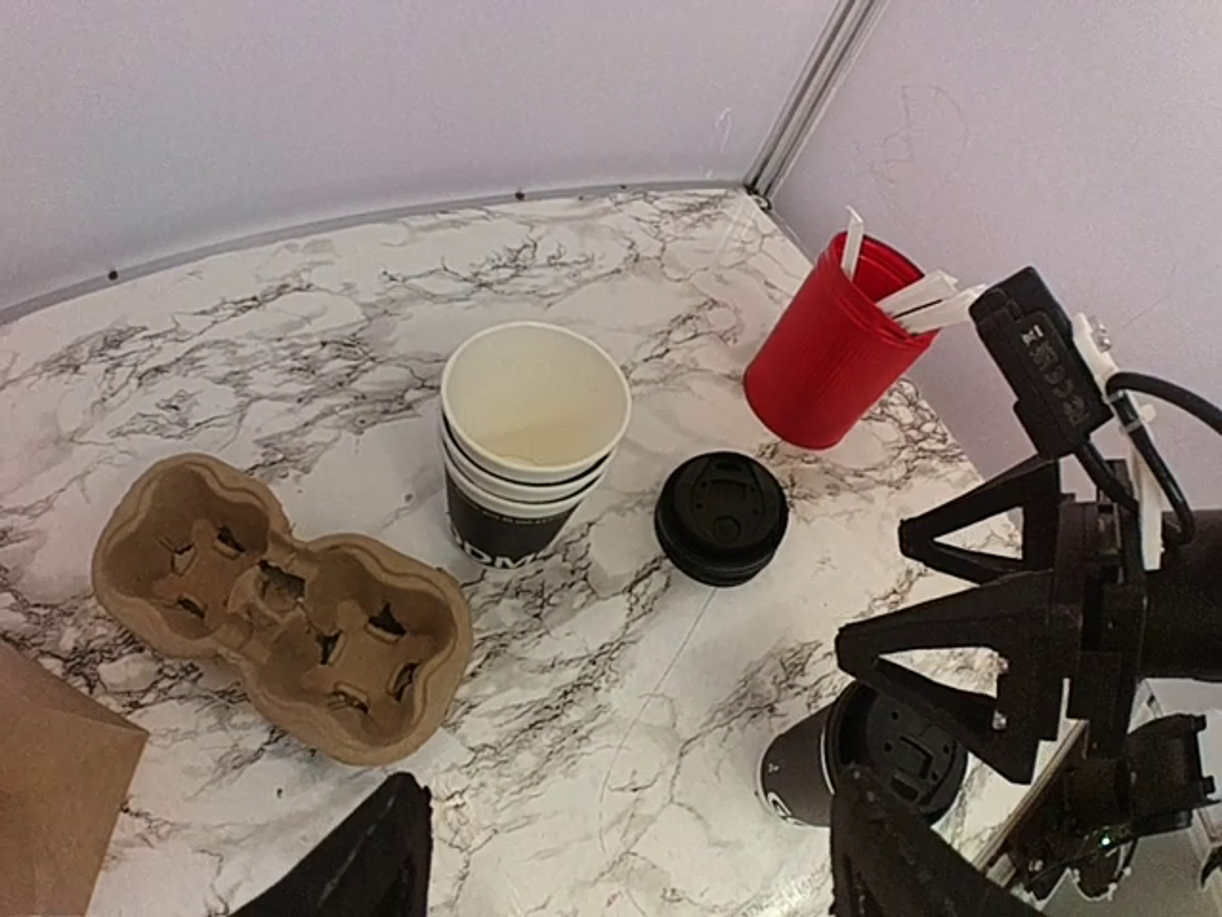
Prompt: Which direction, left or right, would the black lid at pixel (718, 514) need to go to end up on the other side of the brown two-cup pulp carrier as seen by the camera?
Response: left

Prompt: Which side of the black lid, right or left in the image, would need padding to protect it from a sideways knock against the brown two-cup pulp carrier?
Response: left

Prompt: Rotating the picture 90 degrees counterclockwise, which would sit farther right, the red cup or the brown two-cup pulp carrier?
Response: the brown two-cup pulp carrier

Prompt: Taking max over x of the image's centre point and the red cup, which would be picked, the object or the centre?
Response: the object

